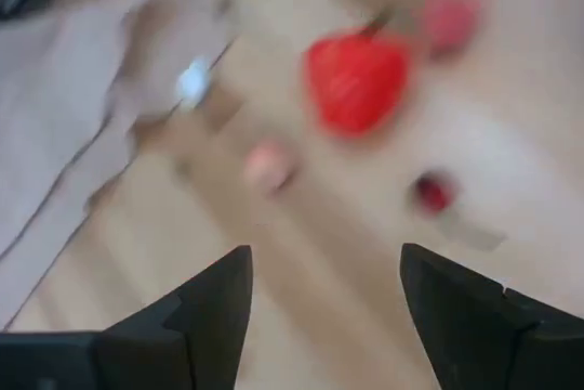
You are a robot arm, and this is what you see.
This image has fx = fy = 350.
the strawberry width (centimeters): 5.2
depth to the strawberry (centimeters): 17.7
